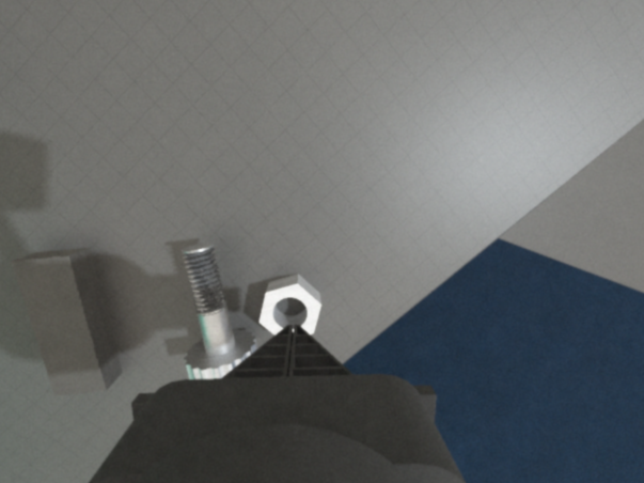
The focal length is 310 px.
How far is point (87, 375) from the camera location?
21.7cm

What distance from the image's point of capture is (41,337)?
209 mm

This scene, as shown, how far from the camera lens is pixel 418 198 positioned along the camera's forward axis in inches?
8.72

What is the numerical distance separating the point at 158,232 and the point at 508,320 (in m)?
0.640

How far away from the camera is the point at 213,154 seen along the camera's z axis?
20.7 cm

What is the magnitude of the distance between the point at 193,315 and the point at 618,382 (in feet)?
1.756

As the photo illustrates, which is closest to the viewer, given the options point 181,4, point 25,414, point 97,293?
point 181,4

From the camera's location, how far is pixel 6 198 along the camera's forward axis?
207 mm

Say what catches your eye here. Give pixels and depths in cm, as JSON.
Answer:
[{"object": "nut", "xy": [296, 290], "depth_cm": 21.1}, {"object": "bolt", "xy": [213, 320], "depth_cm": 19.9}]

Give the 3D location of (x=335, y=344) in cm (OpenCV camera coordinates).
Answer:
(1.1, 8.0, 24.5)

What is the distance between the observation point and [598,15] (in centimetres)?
20.0

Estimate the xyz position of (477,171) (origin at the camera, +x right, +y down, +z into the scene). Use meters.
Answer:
(0.109, -0.049, 0.219)

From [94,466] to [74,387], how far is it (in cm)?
9.6

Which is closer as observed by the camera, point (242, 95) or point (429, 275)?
point (242, 95)

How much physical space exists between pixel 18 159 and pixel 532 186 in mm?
349

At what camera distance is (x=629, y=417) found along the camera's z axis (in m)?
0.386

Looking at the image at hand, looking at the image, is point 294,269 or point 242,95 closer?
point 242,95

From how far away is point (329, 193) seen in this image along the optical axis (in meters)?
0.217
